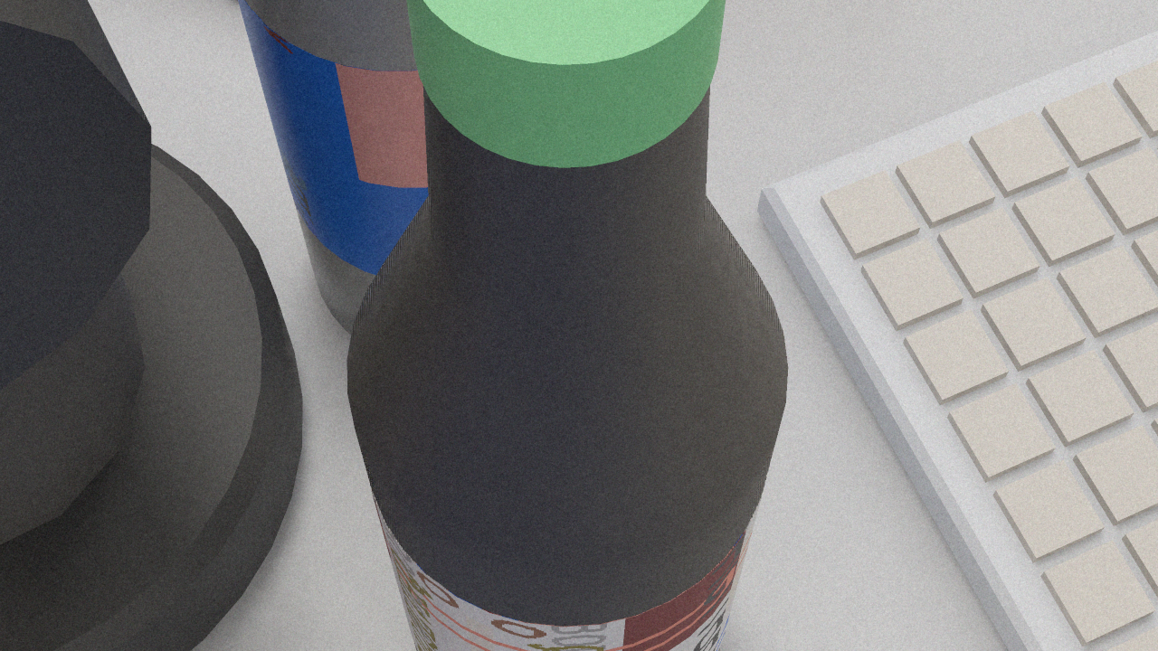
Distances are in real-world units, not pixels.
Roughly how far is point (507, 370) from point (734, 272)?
3.3cm

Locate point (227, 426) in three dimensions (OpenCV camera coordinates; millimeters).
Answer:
(-69, 20, 351)

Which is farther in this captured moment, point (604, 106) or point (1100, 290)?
point (1100, 290)

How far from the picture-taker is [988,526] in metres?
0.364

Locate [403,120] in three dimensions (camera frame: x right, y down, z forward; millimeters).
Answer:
(-30, -35, 305)

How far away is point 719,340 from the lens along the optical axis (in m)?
0.216

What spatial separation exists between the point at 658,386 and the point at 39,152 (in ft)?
0.268

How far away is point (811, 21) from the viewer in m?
0.436

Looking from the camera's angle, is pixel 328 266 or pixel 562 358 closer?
pixel 562 358

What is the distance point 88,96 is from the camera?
216mm

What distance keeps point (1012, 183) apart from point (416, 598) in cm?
18.7

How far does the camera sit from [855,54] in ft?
1.417

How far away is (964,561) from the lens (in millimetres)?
370

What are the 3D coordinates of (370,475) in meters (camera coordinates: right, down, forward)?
(-0.029, 0.021, 0.246)

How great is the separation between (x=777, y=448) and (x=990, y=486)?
4.6 centimetres

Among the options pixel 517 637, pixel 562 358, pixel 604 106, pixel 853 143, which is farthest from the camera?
pixel 853 143

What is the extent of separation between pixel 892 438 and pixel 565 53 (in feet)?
0.800

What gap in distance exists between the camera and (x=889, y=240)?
39.0cm

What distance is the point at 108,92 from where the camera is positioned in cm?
21.7

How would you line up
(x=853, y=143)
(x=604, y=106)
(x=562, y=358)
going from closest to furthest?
(x=604, y=106) < (x=562, y=358) < (x=853, y=143)

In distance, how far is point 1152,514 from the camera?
0.366 meters

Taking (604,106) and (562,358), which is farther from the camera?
(562,358)

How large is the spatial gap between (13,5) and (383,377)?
0.063m
